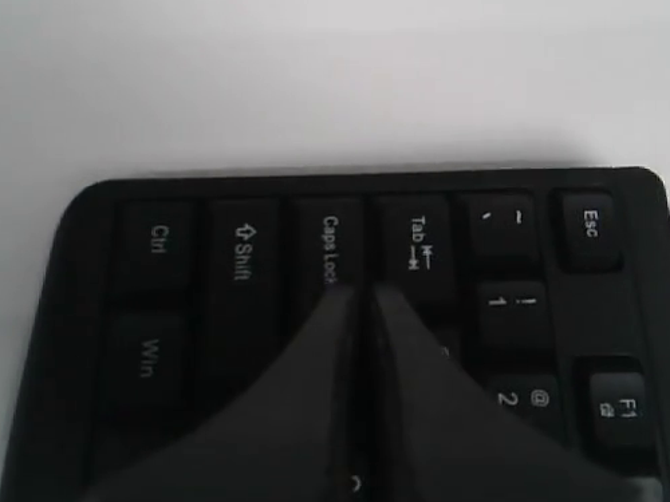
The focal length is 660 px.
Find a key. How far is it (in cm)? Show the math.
Pixel: (157, 230)
Edge pixels: (152, 291), (156, 203)
Apparent size = √((156 - 152)² + (291 - 203)²) = 88 px
Real size ≈ 2.0 cm
Distance = focal length · real size / apparent size = 660 · 2.0 / 88 = 15.0 cm
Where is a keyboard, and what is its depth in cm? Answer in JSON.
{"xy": [540, 275], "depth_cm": 14.2}
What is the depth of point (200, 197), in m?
0.149
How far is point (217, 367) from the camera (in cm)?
13.3
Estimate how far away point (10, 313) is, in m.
0.155
